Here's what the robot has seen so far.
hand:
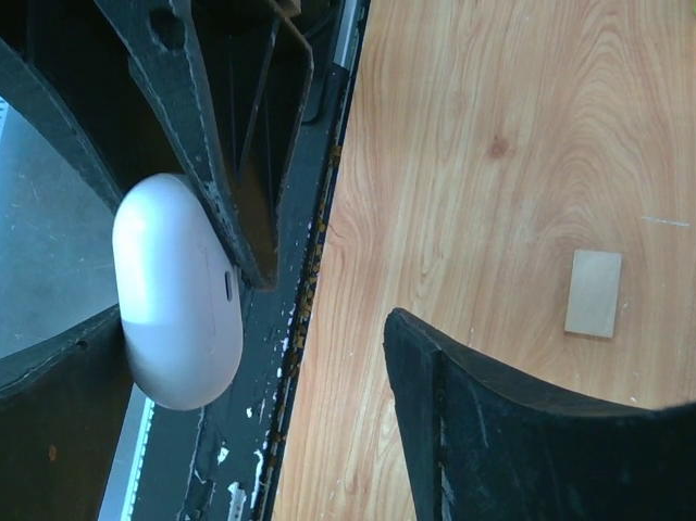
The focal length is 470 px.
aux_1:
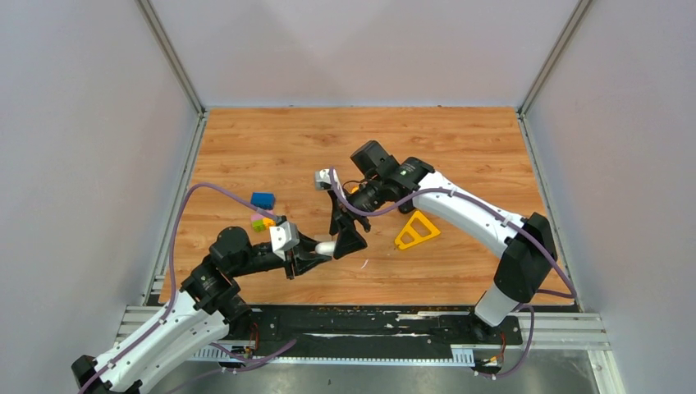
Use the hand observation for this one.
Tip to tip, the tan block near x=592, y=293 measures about 50 mm.
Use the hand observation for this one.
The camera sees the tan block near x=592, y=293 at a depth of 272 mm.
